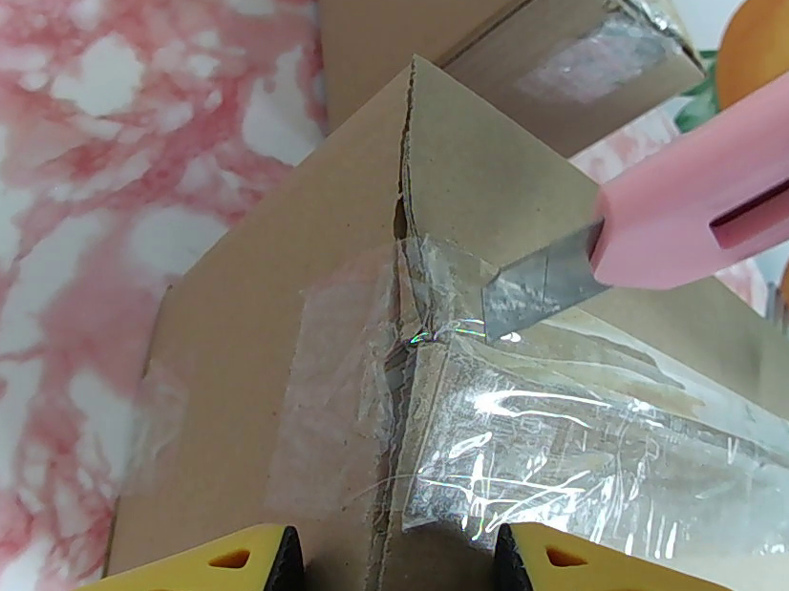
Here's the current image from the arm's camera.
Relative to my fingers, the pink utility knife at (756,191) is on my right.
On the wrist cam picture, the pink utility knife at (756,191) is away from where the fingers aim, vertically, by 0.058 m up.
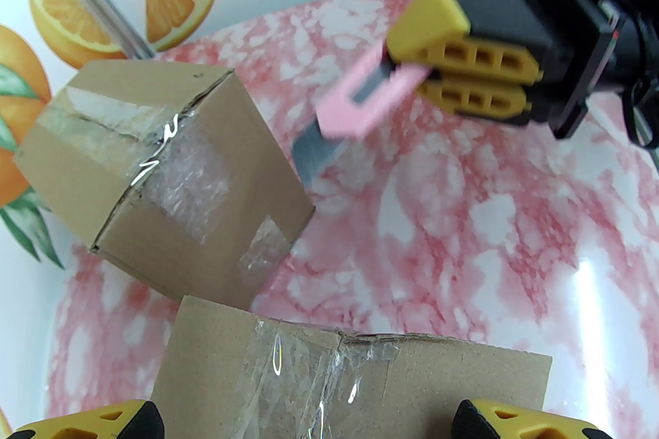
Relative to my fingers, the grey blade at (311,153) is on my right.
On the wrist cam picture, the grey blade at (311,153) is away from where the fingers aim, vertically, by 0.045 m up.
